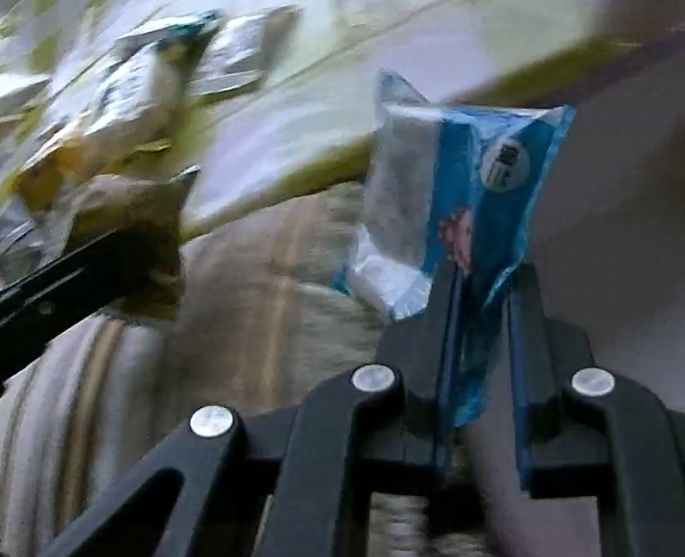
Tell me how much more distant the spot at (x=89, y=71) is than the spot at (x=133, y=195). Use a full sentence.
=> Behind the spot at (x=133, y=195), at a greater camera distance, sits the spot at (x=89, y=71), by 15 in.
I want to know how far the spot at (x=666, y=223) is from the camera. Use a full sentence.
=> The estimated depth of the spot at (x=666, y=223) from the camera is 10 in.
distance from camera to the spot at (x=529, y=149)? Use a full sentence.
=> Looking through the camera, the spot at (x=529, y=149) is about 4 in away.
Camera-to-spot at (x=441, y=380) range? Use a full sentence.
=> The range from the camera to the spot at (x=441, y=380) is 3 in.
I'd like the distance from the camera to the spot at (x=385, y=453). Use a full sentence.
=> Measured from the camera, the spot at (x=385, y=453) is 3 in away.
